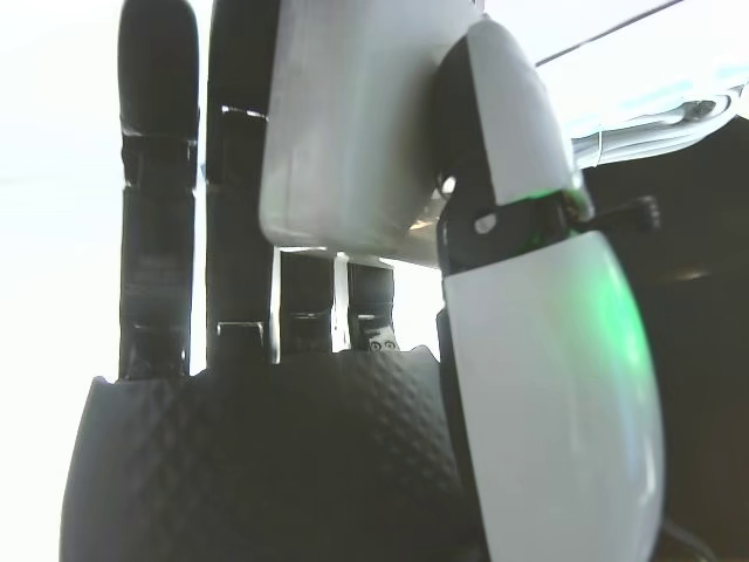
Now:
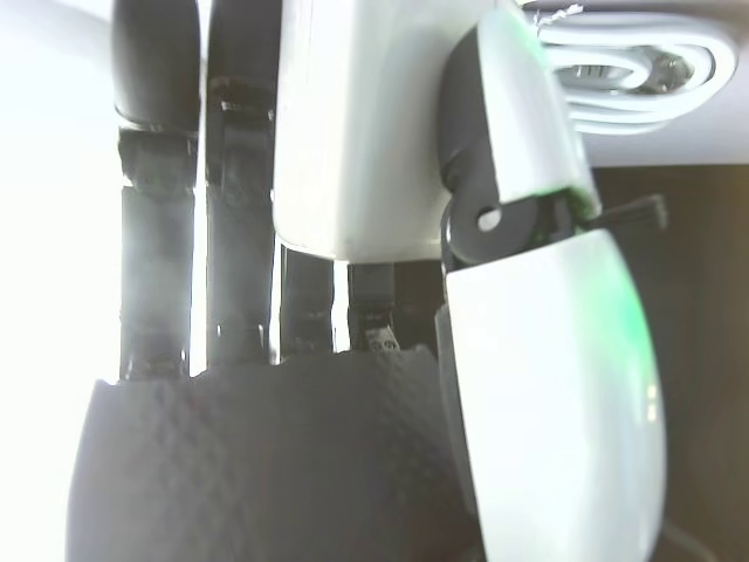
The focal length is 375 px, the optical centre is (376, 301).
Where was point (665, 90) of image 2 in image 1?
[697, 119]
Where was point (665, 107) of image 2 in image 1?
[700, 128]
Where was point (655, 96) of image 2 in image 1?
[691, 123]
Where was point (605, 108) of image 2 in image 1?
[656, 139]
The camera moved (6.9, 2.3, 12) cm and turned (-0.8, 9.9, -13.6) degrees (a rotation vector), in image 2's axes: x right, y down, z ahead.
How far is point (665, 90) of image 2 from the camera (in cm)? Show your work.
In image 1: (697, 119)
Lens distortion: too large to triangulate
Depth by eye ≈ 18.8 cm
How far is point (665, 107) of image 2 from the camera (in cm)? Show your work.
In image 1: (700, 128)
Lens distortion: too large to triangulate
Depth by eye ≈ 18.9 cm
